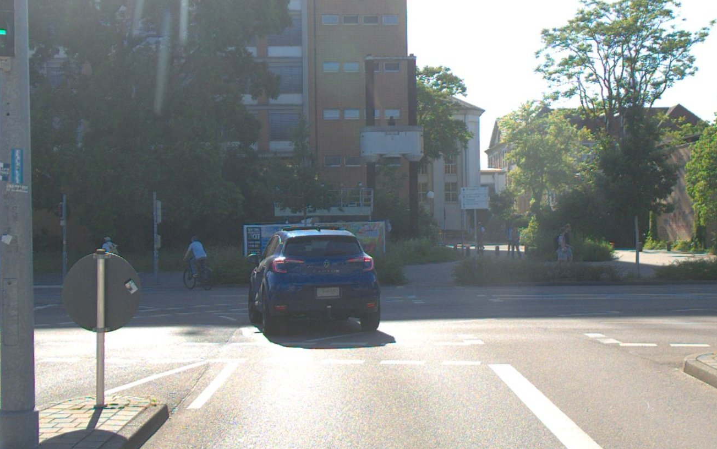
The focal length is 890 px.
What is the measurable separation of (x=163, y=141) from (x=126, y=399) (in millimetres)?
38664

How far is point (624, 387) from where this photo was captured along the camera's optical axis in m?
8.28

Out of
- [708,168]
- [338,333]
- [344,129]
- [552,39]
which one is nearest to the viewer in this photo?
[338,333]

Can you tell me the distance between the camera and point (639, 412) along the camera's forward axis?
23.8 feet

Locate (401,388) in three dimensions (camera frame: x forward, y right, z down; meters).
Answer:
(8.45, 0.41, 1.48)

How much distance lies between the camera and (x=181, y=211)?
4454 centimetres

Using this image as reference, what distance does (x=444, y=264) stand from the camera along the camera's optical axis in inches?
1594

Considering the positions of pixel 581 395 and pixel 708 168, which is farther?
pixel 708 168

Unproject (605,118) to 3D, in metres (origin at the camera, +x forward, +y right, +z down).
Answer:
(63.89, 17.94, -7.31)

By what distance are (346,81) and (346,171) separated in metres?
6.88

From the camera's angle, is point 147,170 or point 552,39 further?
point 552,39

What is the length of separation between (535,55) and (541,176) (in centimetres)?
1038

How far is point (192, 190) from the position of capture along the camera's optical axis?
45.4 meters

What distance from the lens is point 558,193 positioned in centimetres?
7185

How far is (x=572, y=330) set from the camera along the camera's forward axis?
13042 millimetres

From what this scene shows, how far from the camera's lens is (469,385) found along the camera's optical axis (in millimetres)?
8526

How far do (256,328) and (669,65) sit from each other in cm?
5314

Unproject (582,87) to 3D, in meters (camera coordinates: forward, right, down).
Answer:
(63.70, 16.23, -9.47)

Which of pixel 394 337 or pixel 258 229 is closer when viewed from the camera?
pixel 394 337

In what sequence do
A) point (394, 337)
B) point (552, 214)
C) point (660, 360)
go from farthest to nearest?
point (552, 214) > point (394, 337) > point (660, 360)

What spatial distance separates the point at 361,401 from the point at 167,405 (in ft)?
5.60

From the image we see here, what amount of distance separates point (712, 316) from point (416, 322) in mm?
5220

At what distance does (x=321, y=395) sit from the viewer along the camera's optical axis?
317 inches
